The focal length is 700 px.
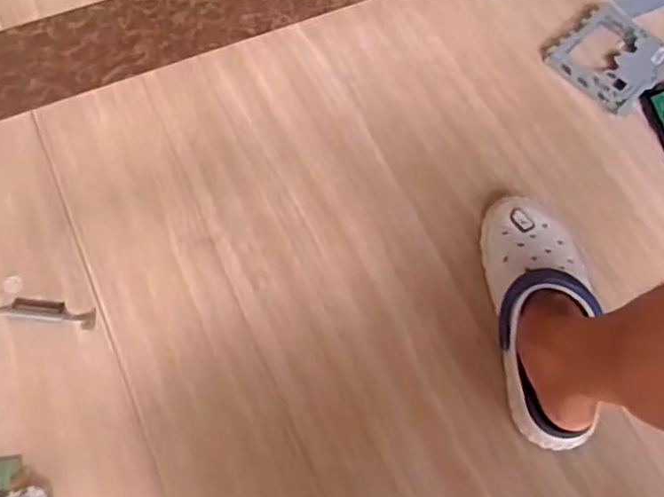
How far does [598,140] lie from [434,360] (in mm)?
387

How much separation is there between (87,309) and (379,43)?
0.53m

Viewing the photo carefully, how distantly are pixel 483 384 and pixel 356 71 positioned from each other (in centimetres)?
45.8

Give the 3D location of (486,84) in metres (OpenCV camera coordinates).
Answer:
(0.218, -0.232, 0.960)

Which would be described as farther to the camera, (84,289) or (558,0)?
(558,0)

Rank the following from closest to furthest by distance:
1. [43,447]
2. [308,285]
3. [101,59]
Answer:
1. [43,447]
2. [308,285]
3. [101,59]

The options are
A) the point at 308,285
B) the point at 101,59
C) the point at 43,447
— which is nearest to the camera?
the point at 43,447

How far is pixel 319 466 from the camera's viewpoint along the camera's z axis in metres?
0.75

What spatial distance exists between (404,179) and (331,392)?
286mm

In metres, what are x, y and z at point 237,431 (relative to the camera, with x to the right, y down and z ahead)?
(-0.098, 0.191, 0.764)

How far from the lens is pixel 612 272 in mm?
847

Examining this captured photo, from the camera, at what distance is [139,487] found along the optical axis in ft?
2.38

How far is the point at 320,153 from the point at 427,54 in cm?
22.6

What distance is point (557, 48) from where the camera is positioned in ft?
3.17

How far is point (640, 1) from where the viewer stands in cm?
102.3

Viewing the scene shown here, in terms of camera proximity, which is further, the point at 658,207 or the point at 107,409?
the point at 658,207

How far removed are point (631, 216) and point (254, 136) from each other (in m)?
0.50

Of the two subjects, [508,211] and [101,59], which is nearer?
[508,211]

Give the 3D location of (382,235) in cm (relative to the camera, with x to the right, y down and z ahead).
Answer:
(6.3, -1.8, 86.0)

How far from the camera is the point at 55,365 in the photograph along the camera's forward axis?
0.78 m

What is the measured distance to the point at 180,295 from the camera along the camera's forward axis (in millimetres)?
821

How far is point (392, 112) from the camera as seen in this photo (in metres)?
0.94

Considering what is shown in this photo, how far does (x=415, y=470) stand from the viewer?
0.75m
